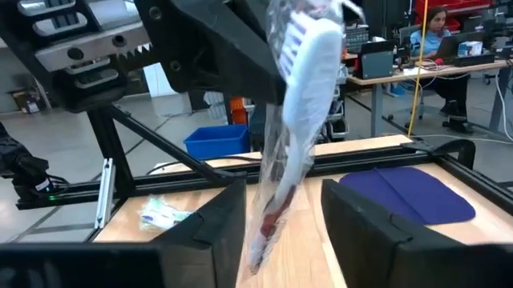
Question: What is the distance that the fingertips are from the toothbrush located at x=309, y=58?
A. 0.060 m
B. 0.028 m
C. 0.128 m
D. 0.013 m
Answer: A.

